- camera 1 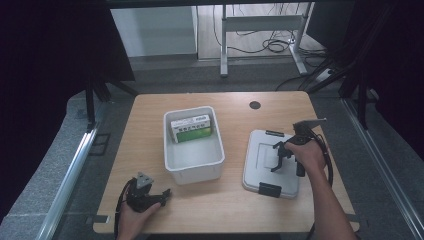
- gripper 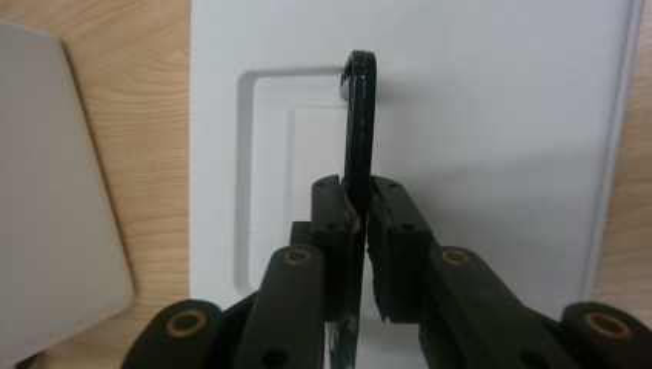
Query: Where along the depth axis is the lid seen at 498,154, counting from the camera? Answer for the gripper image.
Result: Its depth is about 11.4 cm.
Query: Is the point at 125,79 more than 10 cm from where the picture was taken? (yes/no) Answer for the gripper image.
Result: yes
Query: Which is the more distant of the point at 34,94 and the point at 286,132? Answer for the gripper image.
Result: The point at 34,94 is the farther one.
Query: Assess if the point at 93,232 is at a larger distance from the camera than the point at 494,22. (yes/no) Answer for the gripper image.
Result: yes
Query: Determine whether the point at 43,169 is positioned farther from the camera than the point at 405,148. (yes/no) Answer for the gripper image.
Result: yes
